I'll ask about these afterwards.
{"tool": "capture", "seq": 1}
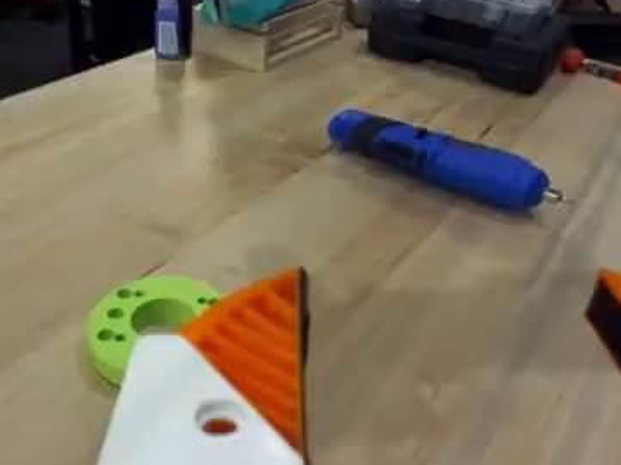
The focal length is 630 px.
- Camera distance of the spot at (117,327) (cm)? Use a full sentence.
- Along the camera's viewing axis, the spot at (117,327) is 36.9 centimeters out.
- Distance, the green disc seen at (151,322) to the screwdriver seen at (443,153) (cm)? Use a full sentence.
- A straight line from the green disc seen at (151,322) to the screwdriver seen at (443,153) would be 29.8 centimeters long.
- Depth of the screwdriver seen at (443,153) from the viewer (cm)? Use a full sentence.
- The camera is separated from the screwdriver seen at (443,153) by 55.7 centimeters.
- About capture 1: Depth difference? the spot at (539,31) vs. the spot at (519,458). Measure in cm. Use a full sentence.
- The range offset of the spot at (539,31) beyond the spot at (519,458) is 45.3 centimeters.
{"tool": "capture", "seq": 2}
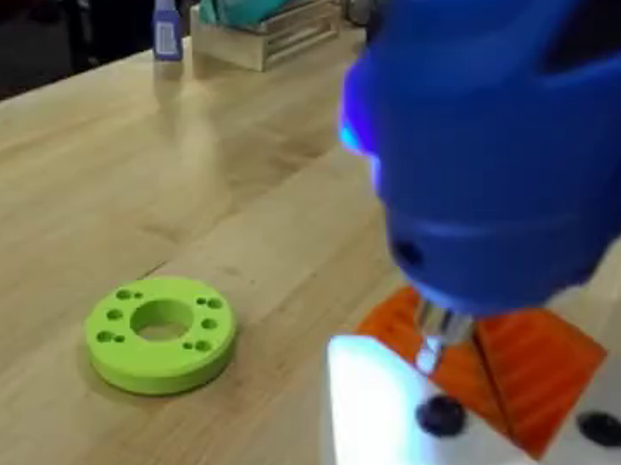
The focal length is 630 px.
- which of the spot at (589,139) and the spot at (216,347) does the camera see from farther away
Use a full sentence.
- Of the two, the spot at (589,139) and the spot at (216,347), the farther is the spot at (216,347).
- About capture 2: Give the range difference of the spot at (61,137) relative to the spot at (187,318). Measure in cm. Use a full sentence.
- How much farther the spot at (61,137) is than the spot at (187,318) from the camera: 20.9 centimeters.
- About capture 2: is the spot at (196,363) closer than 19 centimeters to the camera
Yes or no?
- no
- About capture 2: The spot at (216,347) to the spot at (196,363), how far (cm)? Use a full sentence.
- The segment joining the spot at (216,347) and the spot at (196,363) has a length of 1.7 centimeters.
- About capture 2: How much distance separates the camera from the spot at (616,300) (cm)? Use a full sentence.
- The picture puts the spot at (616,300) at a depth of 46.7 centimeters.
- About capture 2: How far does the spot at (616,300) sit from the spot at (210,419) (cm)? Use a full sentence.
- Going straight from the spot at (210,419) to the spot at (616,300) covers 31.1 centimeters.
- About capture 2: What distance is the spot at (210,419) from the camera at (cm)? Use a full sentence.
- Relative to the camera, the spot at (210,419) sits at a depth of 34.7 centimeters.
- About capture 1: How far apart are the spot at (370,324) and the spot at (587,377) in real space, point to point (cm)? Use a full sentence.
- Taking depth into account, the spot at (370,324) and the spot at (587,377) are 14.1 centimeters apart.
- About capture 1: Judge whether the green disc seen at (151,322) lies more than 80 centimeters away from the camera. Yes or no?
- no
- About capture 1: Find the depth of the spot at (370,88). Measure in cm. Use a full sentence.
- The distance between the camera and the spot at (370,88) comes out to 76.2 centimeters.
